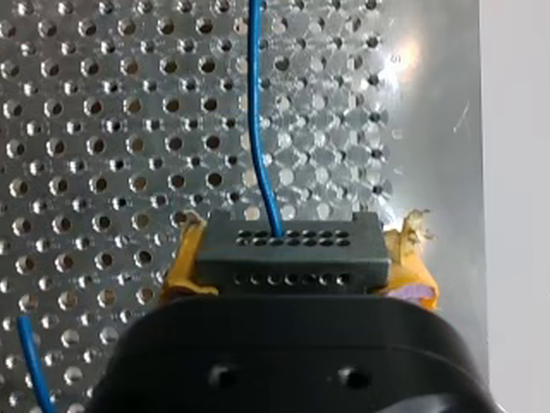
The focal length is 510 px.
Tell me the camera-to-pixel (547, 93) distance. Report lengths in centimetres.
29.3

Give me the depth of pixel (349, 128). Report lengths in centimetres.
28.4

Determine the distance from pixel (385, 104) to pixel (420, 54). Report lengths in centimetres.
3.4

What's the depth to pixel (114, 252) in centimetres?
27.7

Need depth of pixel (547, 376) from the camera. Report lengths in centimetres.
29.9

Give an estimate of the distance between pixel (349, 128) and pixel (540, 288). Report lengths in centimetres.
14.6

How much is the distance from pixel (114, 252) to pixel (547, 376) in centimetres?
25.9

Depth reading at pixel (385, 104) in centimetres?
28.5

